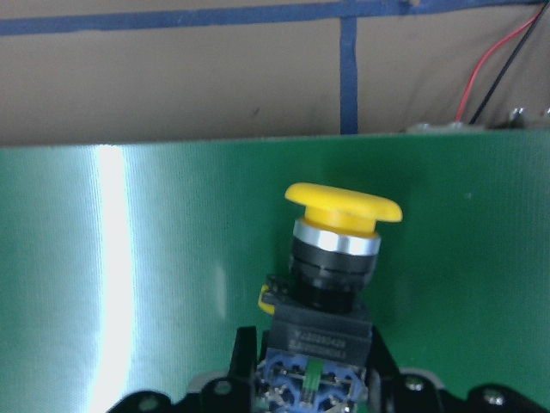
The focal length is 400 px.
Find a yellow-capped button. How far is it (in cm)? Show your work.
Location: (337, 210)
Endpoints: (338, 232), (347, 189)
Size in pixels = √((347 - 338)² + (232 - 189)²) = 44 px
Real size ≈ 1.5 cm
Depth = focal length · real size / size in pixels = 400 · 1.5 / 44 = 13.6 cm
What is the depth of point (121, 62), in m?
0.24
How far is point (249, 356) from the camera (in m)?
0.13
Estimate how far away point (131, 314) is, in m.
0.18
